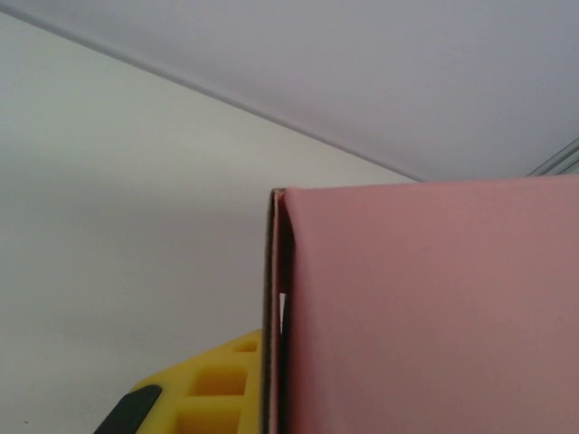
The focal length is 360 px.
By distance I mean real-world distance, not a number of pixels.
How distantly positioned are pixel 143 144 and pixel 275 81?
25.2 centimetres

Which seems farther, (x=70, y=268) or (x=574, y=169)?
(x=574, y=169)

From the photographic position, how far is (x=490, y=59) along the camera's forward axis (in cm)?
53.6

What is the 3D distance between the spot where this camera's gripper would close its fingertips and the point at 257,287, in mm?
229

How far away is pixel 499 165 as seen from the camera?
0.74 meters

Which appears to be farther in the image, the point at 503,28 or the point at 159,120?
the point at 503,28

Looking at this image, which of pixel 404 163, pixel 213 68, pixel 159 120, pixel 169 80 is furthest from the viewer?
pixel 404 163

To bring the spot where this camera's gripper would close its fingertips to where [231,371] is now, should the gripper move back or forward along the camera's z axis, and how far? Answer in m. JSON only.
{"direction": "back", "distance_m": 0.022}

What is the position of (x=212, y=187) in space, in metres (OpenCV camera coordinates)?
(-0.076, -0.030, 0.365)

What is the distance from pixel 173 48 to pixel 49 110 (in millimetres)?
210

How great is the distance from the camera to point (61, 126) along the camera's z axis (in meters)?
0.31

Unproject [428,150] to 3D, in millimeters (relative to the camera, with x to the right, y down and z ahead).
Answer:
(272, -128, 678)

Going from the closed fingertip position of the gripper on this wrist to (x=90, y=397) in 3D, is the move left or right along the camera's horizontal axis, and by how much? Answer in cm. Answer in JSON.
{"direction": "left", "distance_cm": 11.7}

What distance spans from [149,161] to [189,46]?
0.22m

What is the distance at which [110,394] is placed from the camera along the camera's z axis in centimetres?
21.1

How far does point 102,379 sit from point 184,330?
0.06 meters

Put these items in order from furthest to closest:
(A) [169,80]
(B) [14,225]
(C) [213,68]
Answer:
1. (C) [213,68]
2. (A) [169,80]
3. (B) [14,225]

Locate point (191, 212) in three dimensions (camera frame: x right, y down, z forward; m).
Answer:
(-0.088, -0.004, 0.330)

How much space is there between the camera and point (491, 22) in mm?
490

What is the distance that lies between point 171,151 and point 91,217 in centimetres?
11.9

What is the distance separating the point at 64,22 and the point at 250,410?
51.2 cm

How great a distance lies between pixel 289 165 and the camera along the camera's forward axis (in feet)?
1.53

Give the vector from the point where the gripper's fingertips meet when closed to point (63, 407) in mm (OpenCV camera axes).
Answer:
(-126, 72, 103)

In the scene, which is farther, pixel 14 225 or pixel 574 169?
pixel 574 169

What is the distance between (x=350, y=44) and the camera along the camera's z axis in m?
0.49

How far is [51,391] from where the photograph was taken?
0.648 ft

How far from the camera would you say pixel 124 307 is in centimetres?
24.7
